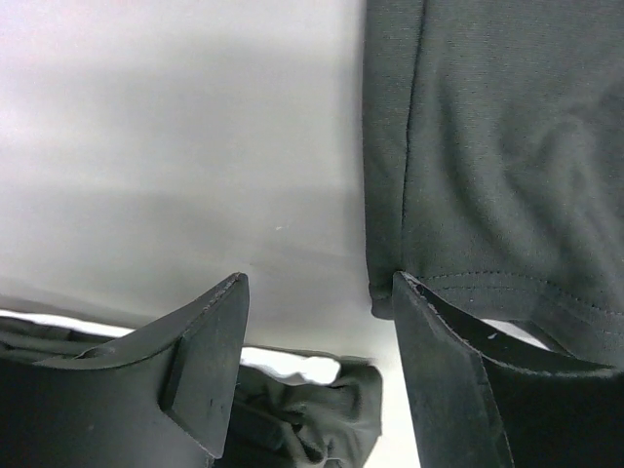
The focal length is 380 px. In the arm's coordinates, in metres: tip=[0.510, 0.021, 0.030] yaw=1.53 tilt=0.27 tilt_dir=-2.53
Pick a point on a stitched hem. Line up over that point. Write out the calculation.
Stitched hem: pixel (487, 283)
Where the gripper would land: (322, 270)
Offset right in the image ≈ 0.064 m
Offset up in the image ≈ 0.001 m
Image right, in the arm's axes = (cos(yaw), sin(yaw)) = (cos(1.53), sin(1.53)) = (0.041, 0.999)
Image up, in the arm's axes = (-sin(yaw), cos(yaw)) = (-0.999, 0.041)
Move = offset right × image right + offset up × image up = 0.064 × (0.041, 0.999) + 0.001 × (-0.999, 0.041) = (0.002, 0.064) m
Target = tip + move = (0.510, 0.021) + (0.002, 0.064) = (0.512, 0.085) m
Distance to move = √(0.002² + 0.064²) = 0.064 m
Lined up before the move (within 0.02 m)? 0.064 ≥ 0.02, so no
